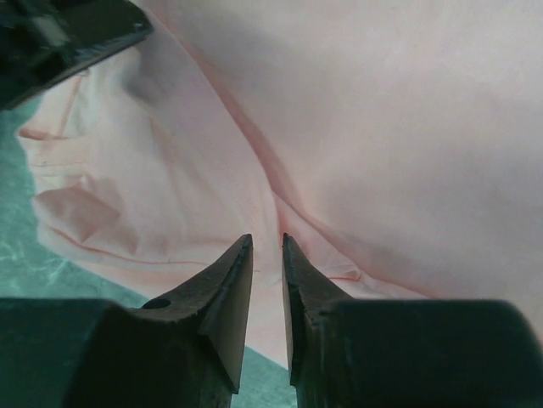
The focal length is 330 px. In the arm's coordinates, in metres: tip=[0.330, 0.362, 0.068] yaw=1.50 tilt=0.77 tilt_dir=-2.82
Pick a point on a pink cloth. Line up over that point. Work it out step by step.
Pink cloth: pixel (370, 129)
Where the gripper would land: (301, 219)
Offset right in the image ~ 0.037 m
Offset up in the image ~ 0.052 m
Image right, in the arm's axes = (cos(yaw), sin(yaw)) = (cos(1.50), sin(1.50)) = (0.071, 0.997)
Image up, in the arm's axes = (-sin(yaw), cos(yaw)) = (-0.997, 0.071)
Move = offset right * image right + offset up * image up = 0.037 * (0.071, 0.997) + 0.052 * (-0.997, 0.071) = (-0.049, 0.041) m
New position = tip + move = (0.330, 0.362) + (-0.049, 0.041) = (0.281, 0.403) m
Distance to move = sqrt((-0.049)**2 + 0.041**2) = 0.064 m
Lined up before the move (within 0.02 m)? 0.064 >= 0.02, so no
